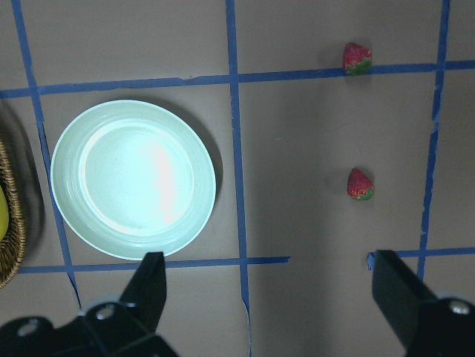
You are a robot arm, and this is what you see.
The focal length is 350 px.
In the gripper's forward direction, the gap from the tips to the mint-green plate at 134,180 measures 27.3 cm.
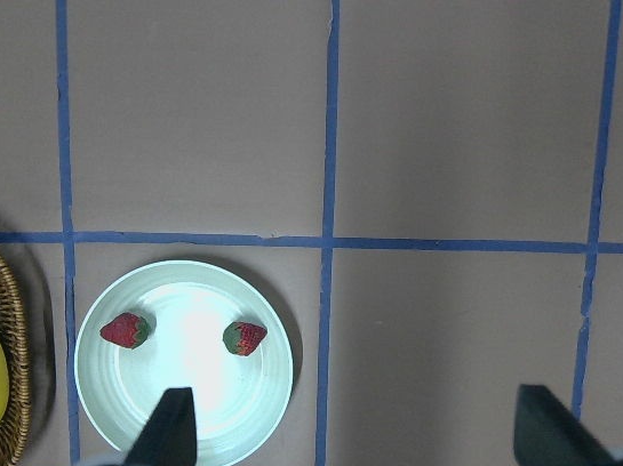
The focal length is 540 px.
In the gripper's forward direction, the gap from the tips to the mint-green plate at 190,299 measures 32.4 cm.
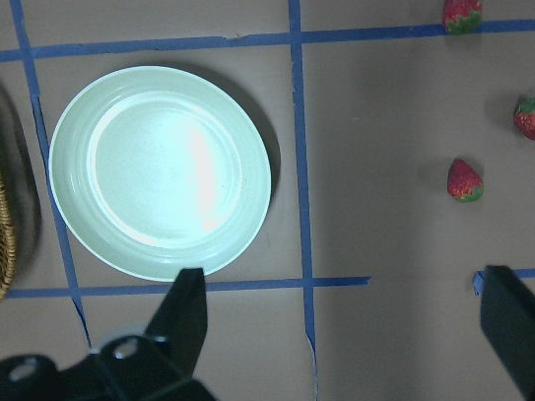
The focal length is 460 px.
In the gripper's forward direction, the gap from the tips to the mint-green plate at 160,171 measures 26.7 cm.
